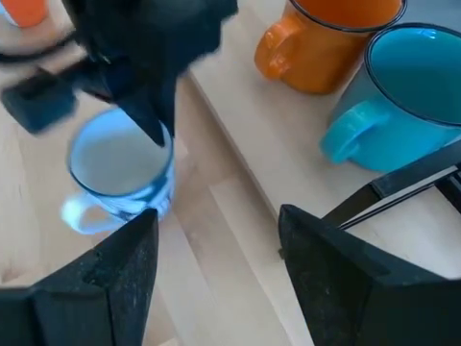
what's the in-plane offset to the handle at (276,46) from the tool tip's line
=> Right 7.7 centimeters; up 6.6 centimeters.
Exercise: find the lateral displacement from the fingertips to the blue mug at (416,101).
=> Right 21.9 centimeters.
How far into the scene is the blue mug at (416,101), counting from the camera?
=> 31.0 centimeters.
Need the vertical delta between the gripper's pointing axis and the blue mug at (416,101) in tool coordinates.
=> Up 1.5 centimeters.
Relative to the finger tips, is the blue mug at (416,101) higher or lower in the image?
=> Higher.
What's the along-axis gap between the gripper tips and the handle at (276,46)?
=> 23.4 centimeters.
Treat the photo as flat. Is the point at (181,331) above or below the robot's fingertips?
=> Below.
